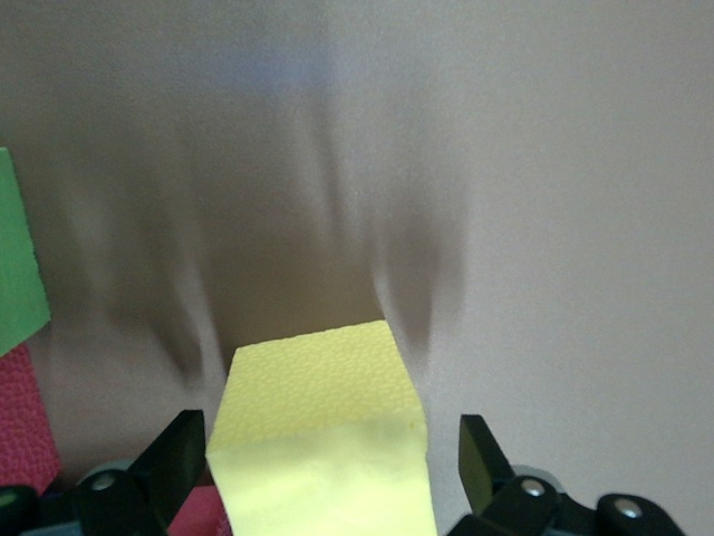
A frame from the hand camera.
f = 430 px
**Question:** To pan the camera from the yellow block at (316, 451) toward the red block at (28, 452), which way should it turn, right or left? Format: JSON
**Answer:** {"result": "left"}

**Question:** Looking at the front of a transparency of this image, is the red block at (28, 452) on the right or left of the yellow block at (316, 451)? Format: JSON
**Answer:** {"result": "left"}

